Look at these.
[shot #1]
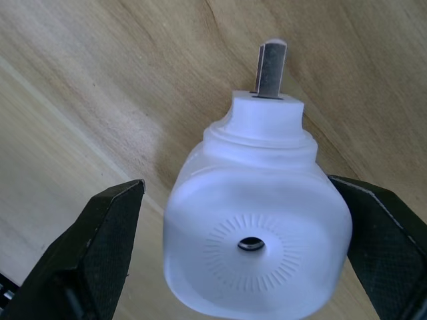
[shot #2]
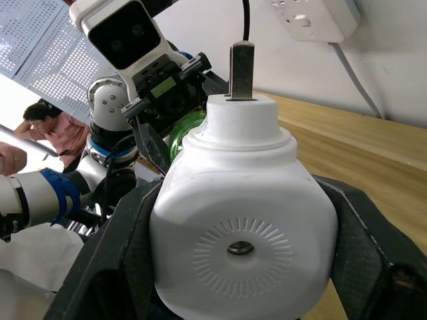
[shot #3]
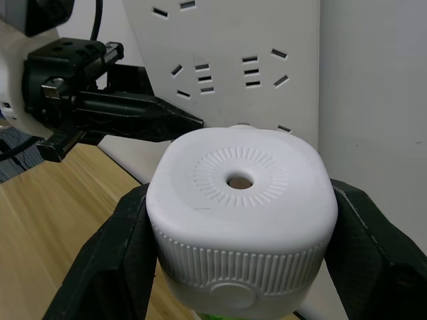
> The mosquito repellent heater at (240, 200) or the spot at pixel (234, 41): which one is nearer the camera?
the mosquito repellent heater at (240, 200)
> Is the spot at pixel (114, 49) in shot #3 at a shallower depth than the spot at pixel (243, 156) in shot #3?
nope
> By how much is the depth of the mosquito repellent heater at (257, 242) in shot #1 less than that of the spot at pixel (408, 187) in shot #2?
23.9 centimeters
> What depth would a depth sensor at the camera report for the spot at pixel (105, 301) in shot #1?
around 6.6 centimeters
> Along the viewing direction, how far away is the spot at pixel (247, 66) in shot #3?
around 12.8 centimeters
